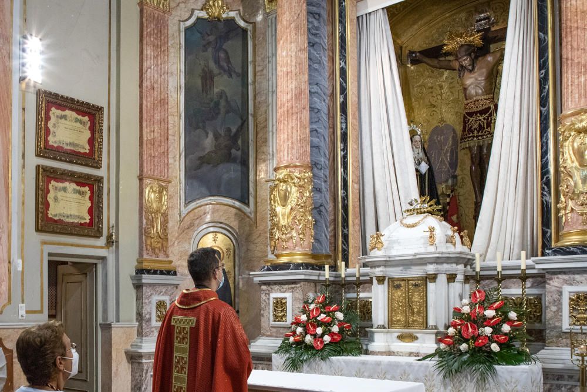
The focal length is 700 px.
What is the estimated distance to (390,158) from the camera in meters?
10.3

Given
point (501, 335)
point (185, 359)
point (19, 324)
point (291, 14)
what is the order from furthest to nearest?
point (291, 14), point (19, 324), point (501, 335), point (185, 359)

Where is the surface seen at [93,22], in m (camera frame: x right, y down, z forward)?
(-2.83, -2.45, 9.92)

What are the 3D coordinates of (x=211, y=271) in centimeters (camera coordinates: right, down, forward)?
(-54, 50, 462)

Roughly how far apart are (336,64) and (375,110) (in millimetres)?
920

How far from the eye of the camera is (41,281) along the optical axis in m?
8.77

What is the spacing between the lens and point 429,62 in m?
11.6

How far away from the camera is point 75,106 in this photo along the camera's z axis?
9508mm

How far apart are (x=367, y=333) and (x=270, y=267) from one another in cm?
159

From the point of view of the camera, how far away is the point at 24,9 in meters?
8.97

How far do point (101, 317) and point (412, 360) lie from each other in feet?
14.7

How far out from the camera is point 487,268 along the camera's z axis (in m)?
8.59

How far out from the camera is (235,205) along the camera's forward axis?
11031 millimetres

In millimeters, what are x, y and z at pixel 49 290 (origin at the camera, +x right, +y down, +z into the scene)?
(-3672, 1423, 10539)

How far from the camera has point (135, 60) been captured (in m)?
10.4

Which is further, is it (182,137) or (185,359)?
(182,137)

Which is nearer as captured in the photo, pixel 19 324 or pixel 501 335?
pixel 501 335

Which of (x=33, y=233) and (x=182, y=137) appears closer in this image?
(x=33, y=233)

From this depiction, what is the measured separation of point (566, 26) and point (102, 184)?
6341mm

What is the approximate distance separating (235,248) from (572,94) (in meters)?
5.50

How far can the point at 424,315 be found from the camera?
26.5 ft

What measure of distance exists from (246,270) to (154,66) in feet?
11.2

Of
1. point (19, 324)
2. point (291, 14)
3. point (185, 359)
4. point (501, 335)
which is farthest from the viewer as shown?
point (291, 14)
